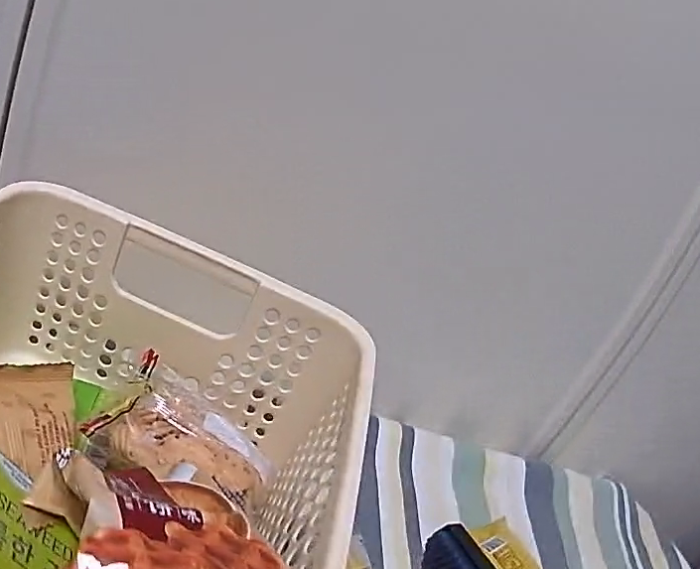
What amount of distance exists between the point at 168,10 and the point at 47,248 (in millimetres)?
141

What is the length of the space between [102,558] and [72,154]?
0.242m

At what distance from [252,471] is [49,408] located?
9.8 cm

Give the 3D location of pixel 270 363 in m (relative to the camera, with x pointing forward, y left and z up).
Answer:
(0.308, 0.040, -0.040)

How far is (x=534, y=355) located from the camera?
0.432m

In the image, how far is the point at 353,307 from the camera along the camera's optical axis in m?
0.389

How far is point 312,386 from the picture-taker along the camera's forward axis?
0.306 m

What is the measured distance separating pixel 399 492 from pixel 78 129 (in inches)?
11.49

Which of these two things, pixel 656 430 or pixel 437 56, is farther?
pixel 656 430

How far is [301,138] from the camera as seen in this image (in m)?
0.331

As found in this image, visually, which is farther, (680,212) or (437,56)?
(680,212)

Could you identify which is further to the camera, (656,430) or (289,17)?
(656,430)

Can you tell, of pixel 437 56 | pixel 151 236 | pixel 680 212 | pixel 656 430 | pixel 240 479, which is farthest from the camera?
pixel 656 430

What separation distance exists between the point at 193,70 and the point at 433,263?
0.599ft

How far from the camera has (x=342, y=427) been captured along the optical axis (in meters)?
0.249

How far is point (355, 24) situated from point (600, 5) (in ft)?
0.493

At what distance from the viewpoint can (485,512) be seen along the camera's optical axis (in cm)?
40.3

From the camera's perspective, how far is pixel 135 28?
0.934 ft

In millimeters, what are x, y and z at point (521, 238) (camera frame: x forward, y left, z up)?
(384, -111, 31)

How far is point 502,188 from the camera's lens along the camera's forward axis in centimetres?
36.5

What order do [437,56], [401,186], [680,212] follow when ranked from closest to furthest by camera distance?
1. [437,56]
2. [401,186]
3. [680,212]

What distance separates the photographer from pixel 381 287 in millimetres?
386

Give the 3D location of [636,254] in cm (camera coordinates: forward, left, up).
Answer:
(40.4, -20.7, 2.6)
